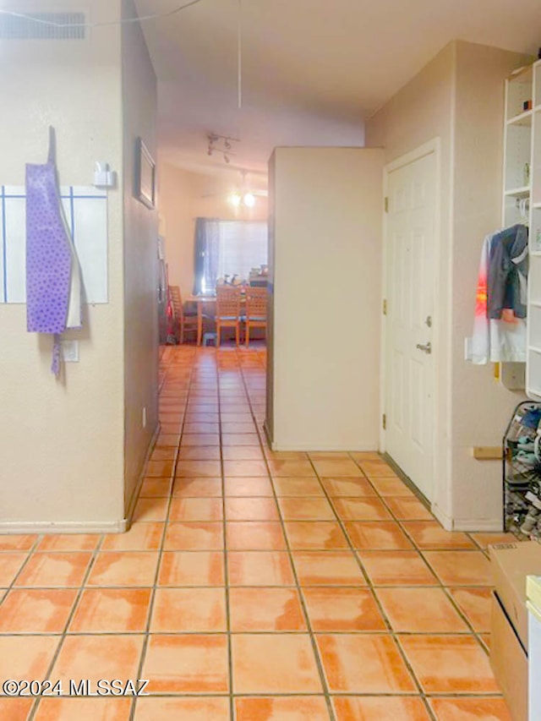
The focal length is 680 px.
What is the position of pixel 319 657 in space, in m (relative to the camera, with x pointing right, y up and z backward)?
(0.16, -0.95, -2.19)

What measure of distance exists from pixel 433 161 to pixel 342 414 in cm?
185

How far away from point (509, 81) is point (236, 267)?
27.7 ft

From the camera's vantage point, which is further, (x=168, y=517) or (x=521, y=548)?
(x=168, y=517)

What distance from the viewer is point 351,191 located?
176 inches

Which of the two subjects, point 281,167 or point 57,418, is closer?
point 57,418

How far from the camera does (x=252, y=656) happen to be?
2.19 m

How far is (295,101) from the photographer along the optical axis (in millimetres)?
4711

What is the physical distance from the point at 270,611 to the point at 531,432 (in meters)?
1.45

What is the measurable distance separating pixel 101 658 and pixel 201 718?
449 millimetres

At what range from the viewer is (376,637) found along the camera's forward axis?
2301mm

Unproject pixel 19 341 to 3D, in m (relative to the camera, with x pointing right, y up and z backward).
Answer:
(-1.13, 0.09, -3.08)

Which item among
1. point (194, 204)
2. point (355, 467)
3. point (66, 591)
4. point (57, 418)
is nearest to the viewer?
point (66, 591)

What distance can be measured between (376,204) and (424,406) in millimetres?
1518

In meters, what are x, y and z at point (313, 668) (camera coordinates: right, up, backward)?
(0.13, -0.96, -2.12)

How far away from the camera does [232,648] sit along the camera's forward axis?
7.30 feet

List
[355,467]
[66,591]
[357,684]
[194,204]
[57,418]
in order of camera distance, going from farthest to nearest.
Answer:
[194,204] → [355,467] → [57,418] → [66,591] → [357,684]

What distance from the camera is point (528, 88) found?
305cm

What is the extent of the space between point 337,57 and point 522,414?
208cm

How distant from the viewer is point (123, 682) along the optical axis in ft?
6.69

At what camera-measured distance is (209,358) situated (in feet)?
29.3

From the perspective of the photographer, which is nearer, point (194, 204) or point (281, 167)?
point (281, 167)

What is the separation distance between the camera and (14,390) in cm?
310
